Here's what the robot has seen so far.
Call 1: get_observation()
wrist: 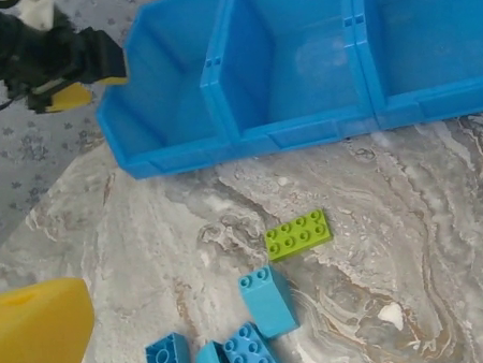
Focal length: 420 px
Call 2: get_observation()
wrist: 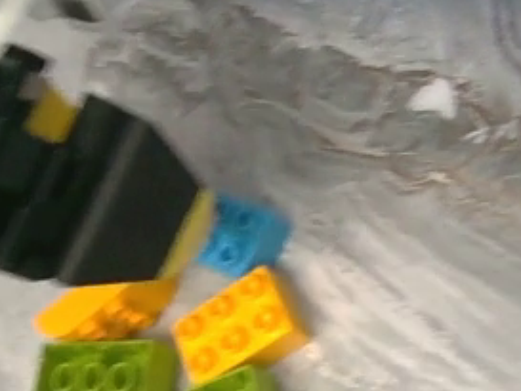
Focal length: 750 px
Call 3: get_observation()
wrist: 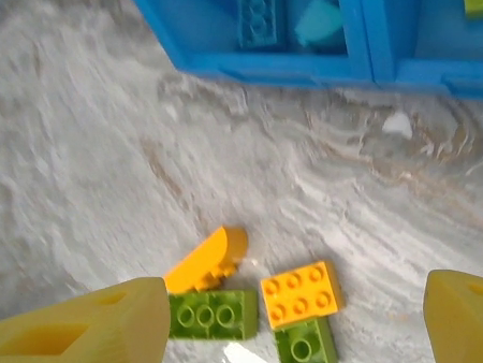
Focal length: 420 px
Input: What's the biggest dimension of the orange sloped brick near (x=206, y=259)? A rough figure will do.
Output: 6cm
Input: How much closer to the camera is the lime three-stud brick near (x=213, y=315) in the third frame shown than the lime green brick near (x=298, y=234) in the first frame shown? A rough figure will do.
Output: 11cm
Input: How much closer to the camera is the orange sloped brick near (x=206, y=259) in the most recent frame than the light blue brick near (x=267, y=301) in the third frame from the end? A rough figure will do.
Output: 7cm
